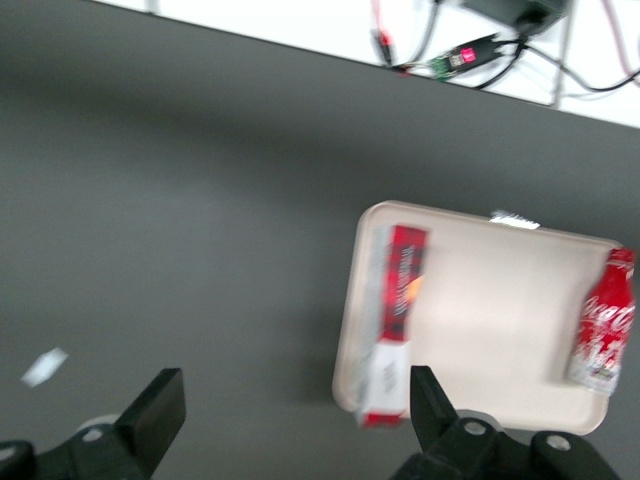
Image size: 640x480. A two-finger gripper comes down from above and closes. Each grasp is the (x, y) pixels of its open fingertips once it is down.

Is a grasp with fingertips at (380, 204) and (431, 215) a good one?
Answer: No

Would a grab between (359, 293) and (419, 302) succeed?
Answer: Yes

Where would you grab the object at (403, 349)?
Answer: [[347, 337], [423, 309]]

